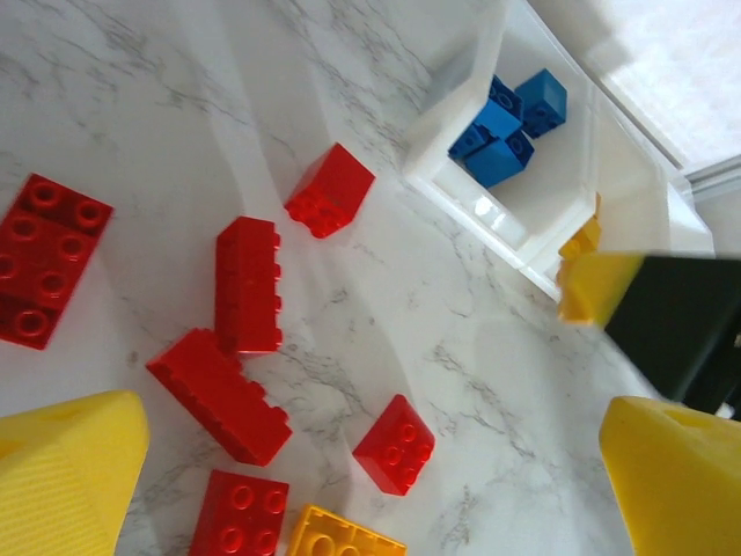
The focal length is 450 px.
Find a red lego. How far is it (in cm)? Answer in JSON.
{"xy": [395, 451], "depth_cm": 24.2}
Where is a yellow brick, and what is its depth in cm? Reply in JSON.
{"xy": [322, 533], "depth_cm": 21.1}
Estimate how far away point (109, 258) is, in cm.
20.2
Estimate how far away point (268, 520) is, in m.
0.196
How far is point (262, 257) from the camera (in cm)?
21.3
